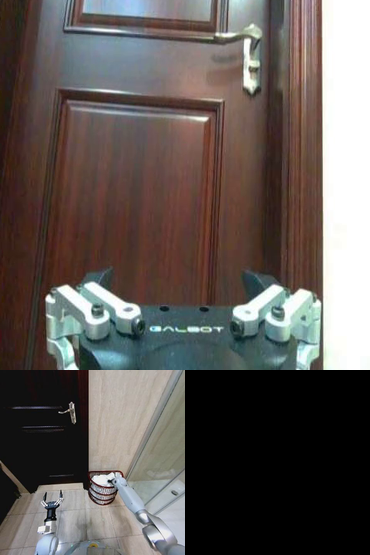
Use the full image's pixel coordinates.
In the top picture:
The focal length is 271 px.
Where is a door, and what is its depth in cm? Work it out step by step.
Position in the image: (136, 191)
Endpoints: (2, 179), (265, 185)
Apparent span = sqrt((265 - 2)^2 + (185 - 179)^2) = 263 px
Actual span ≈ 67.5 cm
Depth = focal length * actual span / apparent span = 271 * 67.5 / 263 = 69.6 cm
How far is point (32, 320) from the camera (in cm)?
66.4
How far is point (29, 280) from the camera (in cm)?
67.5
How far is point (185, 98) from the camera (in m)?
0.717
